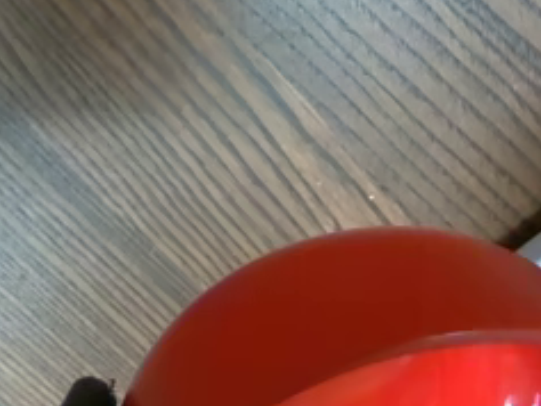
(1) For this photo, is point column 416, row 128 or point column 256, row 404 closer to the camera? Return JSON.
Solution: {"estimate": "point column 256, row 404"}
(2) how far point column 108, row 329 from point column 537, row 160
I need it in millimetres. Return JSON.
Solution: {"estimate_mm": 163}
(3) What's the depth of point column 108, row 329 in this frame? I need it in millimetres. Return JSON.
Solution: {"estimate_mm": 273}
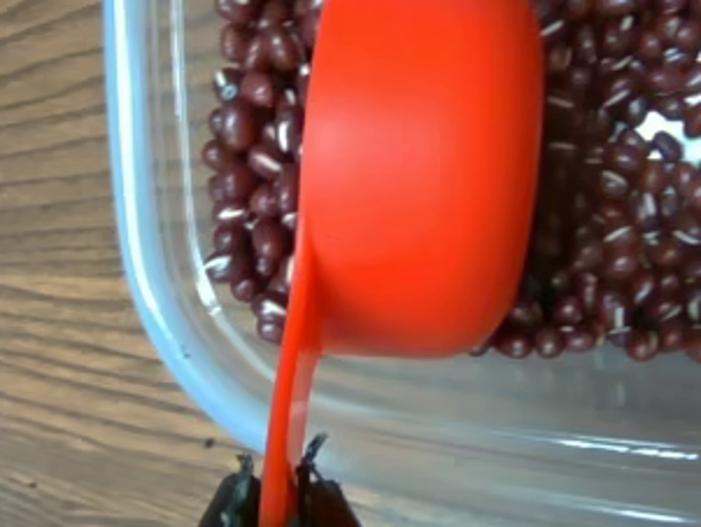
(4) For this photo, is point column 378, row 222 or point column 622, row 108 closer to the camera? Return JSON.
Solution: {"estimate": "point column 378, row 222"}
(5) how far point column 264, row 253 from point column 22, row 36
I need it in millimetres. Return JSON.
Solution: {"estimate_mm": 153}
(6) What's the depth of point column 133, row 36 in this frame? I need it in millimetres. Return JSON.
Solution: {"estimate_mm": 120}
